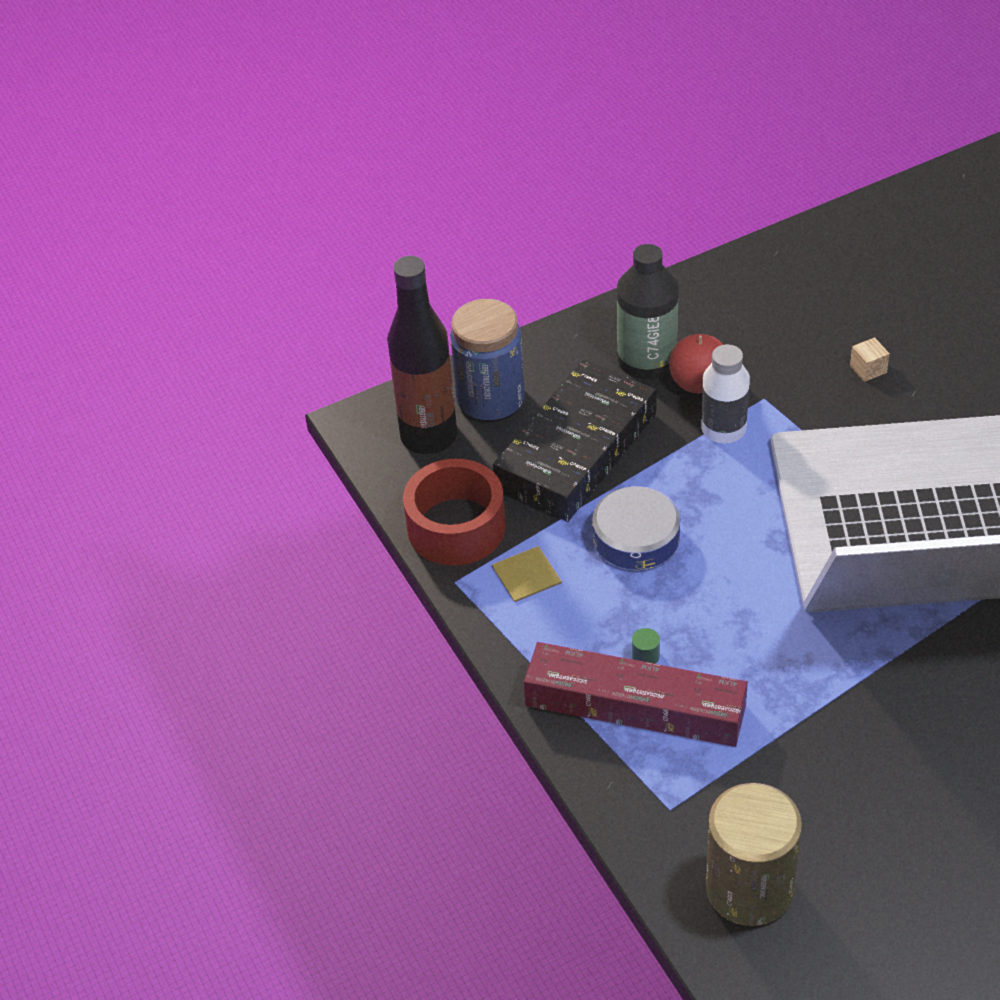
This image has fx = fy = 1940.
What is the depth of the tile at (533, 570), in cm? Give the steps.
Actual span ≈ 5.0 cm
Edge pixels: (503, 583), (550, 564)
Span in the image = √((550 − 503)² + (583 − 564)²) = 51 px
Distance from the camera = focal length × actual span / span in the image = 1940 × 5.0 / 51 = 190.2 cm
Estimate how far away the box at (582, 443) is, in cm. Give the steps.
Actual span ≈ 9.6 cm
Edge pixels: (540, 409), (612, 467)
Span in the image = √((612 − 540)² + (467 − 409)²) = 92 px
Distance from the camera = focal length × actual span / span in the image = 1940 × 9.6 / 92 = 202.4 cm
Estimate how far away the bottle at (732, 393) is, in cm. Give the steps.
Actual span ≈ 4.5 cm
Edge pixels: (703, 392), (748, 395)
Span in the image = √((748 − 703)² + (395 − 392)²) = 45 px
Distance from the camera = focal length × actual span / span in the image = 1940 × 4.5 / 45 = 194.0 cm
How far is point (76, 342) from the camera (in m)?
3.058
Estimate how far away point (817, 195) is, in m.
3.199
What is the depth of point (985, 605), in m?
1.830
